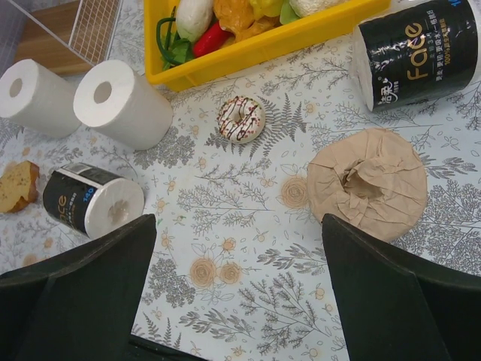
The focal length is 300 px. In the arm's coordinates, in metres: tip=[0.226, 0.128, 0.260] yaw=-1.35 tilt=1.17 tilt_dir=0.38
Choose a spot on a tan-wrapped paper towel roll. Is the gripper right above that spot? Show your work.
Tan-wrapped paper towel roll: pixel (368, 180)
Going straight down, the gripper lands at: (310, 248)
Gap right in the image ≈ 0.070 m
Gap up in the image ≈ 0.052 m
Image right, in the arm's axes = (cos(yaw), sin(yaw)) = (cos(-1.35), sin(-1.35)) = (0.219, -0.976)
Image up, in the arm's axes = (-sin(yaw), cos(yaw)) = (0.976, 0.219)
Move = gap right × image right + gap up × image up = 0.070 × (0.219, -0.976) + 0.052 × (0.976, 0.219) = (0.066, -0.057) m
New position = tip + move = (0.226, 0.128) + (0.066, -0.057) = (0.292, 0.071) m
Length of the move = √(0.066² + (-0.057)²) = 0.087 m
Lined up (within 0.02 m)? 0.087 ≥ 0.02, so no
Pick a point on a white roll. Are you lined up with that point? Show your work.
White roll: pixel (116, 101)
Going straight down, the gripper lands at: (310, 248)
Gap right in the image ≈ -0.240 m
Gap up in the image ≈ 0.197 m
Image right, in the arm's axes = (cos(yaw), sin(yaw)) = (cos(-1.35), sin(-1.35)) = (0.219, -0.976)
Image up, in the arm's axes = (-sin(yaw), cos(yaw)) = (0.976, 0.219)
Move = gap right × image right + gap up × image up = -0.240 × (0.219, -0.976) + 0.197 × (0.976, 0.219) = (0.140, 0.277) m
New position = tip + move = (0.226, 0.128) + (0.140, 0.277) = (0.366, 0.405) m
Length of the move = √(0.140² + 0.277²) = 0.310 m
Lined up (within 0.02 m)? 0.310 ≥ 0.02, so no
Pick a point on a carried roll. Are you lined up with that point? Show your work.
Carried roll: pixel (94, 201)
Going straight down, the gripper lands at: (310, 248)
Gap right in the image ≈ -0.262 m
Gap up in the image ≈ 0.059 m
Image right, in the arm's axes = (cos(yaw), sin(yaw)) = (cos(-1.35), sin(-1.35)) = (0.219, -0.976)
Image up, in the arm's axes = (-sin(yaw), cos(yaw)) = (0.976, 0.219)
Move = gap right × image right + gap up × image up = -0.262 × (0.219, -0.976) + 0.059 × (0.976, 0.219) = (0.000, 0.269) m
New position = tip + move = (0.226, 0.128) + (0.000, 0.269) = (0.226, 0.397) m
Length of the move = √(0.000² + 0.269²) = 0.269 m
Lined up (within 0.02 m)? 0.269 ≥ 0.02, so no
